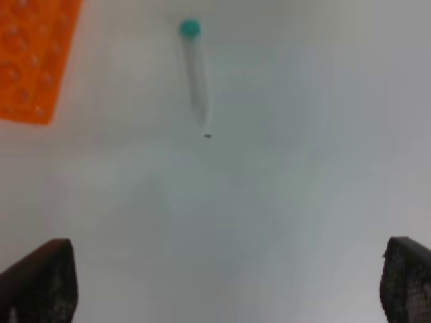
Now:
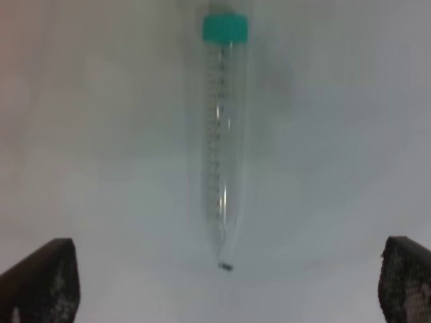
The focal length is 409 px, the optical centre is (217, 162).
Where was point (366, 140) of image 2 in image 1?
[261, 69]
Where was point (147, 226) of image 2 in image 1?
[164, 122]
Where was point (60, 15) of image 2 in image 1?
[118, 38]
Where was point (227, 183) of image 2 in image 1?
[201, 97]
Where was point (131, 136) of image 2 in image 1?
[153, 83]
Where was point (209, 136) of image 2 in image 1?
[189, 77]
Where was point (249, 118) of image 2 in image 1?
[206, 67]
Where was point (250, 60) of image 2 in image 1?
[203, 44]
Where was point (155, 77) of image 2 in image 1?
[161, 56]
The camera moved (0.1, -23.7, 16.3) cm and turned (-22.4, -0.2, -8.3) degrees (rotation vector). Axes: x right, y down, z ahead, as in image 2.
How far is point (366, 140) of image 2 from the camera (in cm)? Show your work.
Match in image 1: (261, 69)
Lens distortion: small
With the camera's turn undone = (261, 69) rotated by (22.4, 0.2, 8.3) degrees = (299, -116)
Shift in y = -116 - 140 = -256 px
Pixels from centre = -116 - 162 = -278 px
Depth = (focal length * move down - pixels from centre * move ahead) / shift = (409 * (-23.7) - (-278) * 16.3) / (-256) = (-9693.3 - (-4531.4)) / (-256) = -5161.9 / (-256) = 20.2 cm
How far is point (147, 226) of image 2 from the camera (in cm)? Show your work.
Match in image 1: (164, 122)
Lens distortion: small
With the camera's turn undone = (164, 122) rotated by (22.4, 0.2, 8.3) degrees = (178, -63)
Shift in y = -63 - 226 = -289 px
Pixels from centre = -63 - 162 = -225 px
Depth = (focal length * move down - pixels from centre * move ahead) / shift = (409 * (-23.7) - (-225) * 16.3) / (-289) = (-9693.3 - (-3667.5)) / (-289) = -6025.8 / (-289) = 20.9 cm
